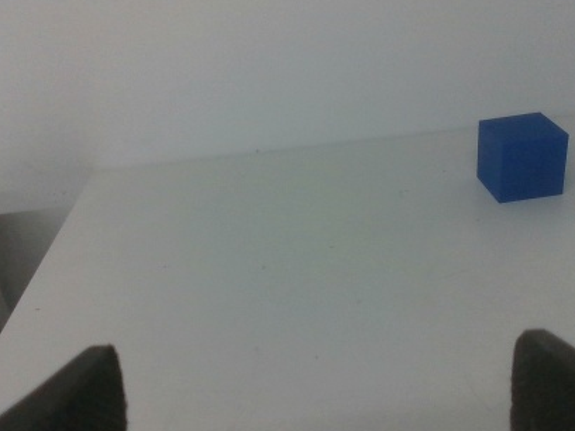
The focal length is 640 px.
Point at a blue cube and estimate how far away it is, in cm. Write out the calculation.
Pixel: (523, 142)
Opposite edges: (478, 157), (565, 157)
Span in the image = 565 - 478 = 87 px
True span ≈ 6.8 cm
Depth = focal length × true span / span in the image = 640 × 6.8 / 87 = 50.0 cm
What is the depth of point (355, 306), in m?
0.42
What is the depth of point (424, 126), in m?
0.64
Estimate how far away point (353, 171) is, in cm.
59.4
